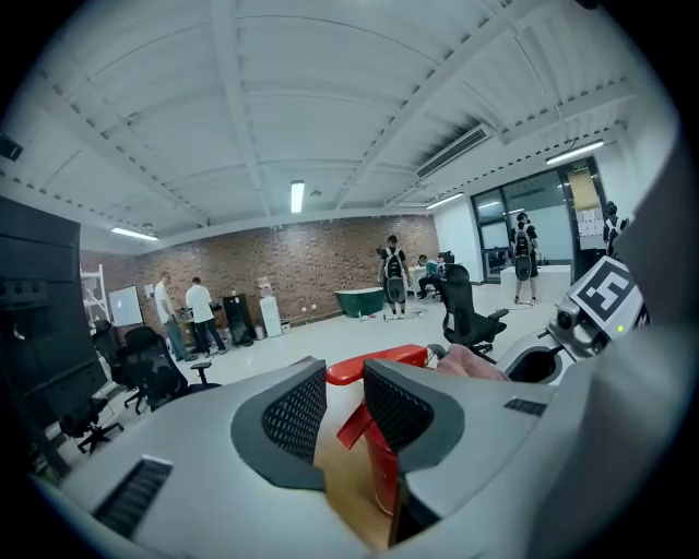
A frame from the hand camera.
Measured from the camera, is pixel (x=378, y=390) farther than pixel (x=308, y=216)? (Y/N) Answer: N
From where this photo was taken, how far away is pixel (x=466, y=143), in m? Roughly is fine. Answer: around 1.6 m
Can you tell how far pixel (x=433, y=226) is from the camera, in m? Roughly is fine. Answer: around 5.2 m
Work out how far pixel (x=382, y=295) is from the camera's viewpoint. Answer in m. Roughly is fine. Answer: around 4.0 m
Please tell me the depth of pixel (x=419, y=155) as seen from the camera. Answer in m. Roughly is fine. Answer: around 2.3 m
Need depth of pixel (x=295, y=140) from the camera. Answer in m. Roughly is fine. Answer: around 1.7 m
